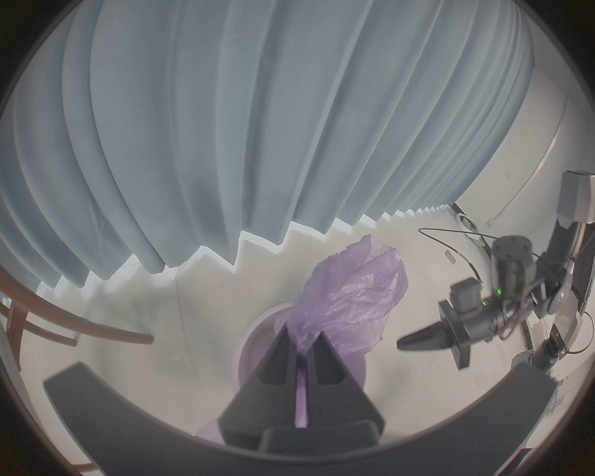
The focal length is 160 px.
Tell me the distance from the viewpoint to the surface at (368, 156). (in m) 0.398 metres
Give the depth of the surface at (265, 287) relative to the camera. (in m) 0.499 metres
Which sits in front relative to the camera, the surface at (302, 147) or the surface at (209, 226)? The surface at (302, 147)
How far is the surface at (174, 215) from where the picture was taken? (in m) 0.333 metres
